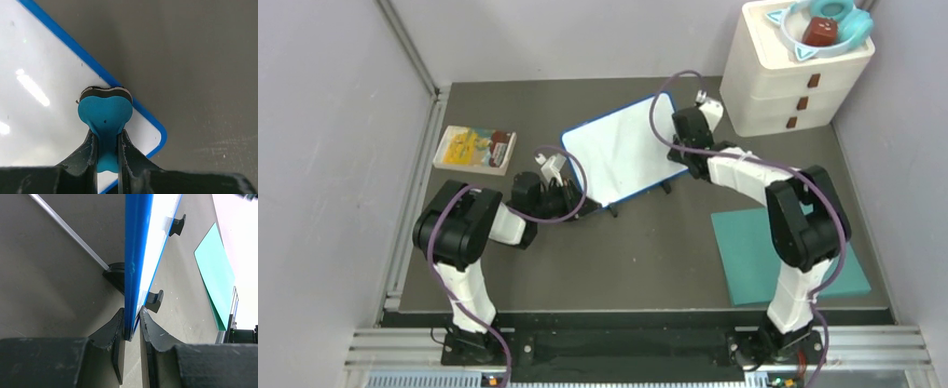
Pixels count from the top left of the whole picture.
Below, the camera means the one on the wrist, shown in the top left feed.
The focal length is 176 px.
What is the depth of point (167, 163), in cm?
19.7
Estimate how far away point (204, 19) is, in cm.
16.2
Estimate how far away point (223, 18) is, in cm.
16.4
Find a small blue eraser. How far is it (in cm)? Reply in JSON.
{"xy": [105, 114], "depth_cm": 12.2}
